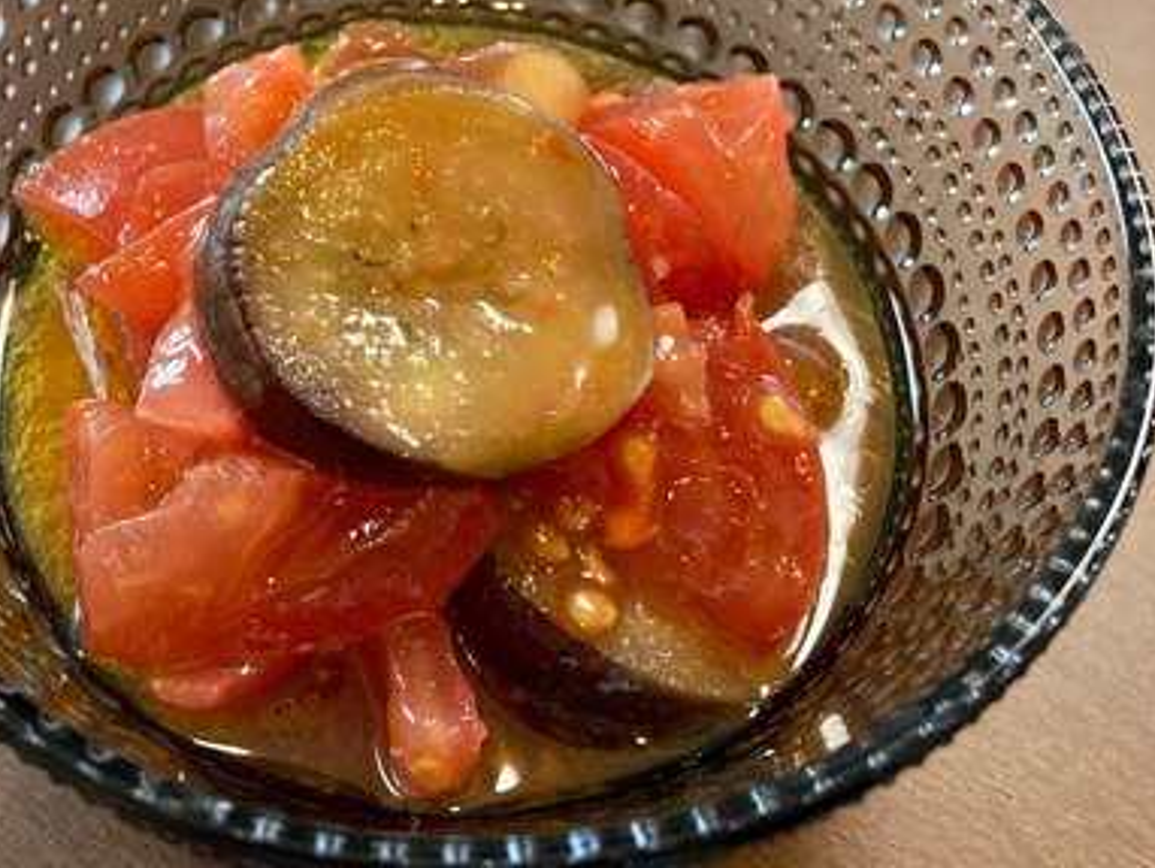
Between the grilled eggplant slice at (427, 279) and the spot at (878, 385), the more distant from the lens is the spot at (878, 385).
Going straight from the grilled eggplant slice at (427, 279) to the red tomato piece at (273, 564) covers three centimetres.
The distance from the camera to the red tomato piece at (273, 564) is nineteen centimetres.
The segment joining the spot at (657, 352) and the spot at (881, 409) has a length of four centimetres.
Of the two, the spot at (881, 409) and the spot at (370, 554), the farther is the spot at (881, 409).
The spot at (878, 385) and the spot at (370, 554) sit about six centimetres from each other.
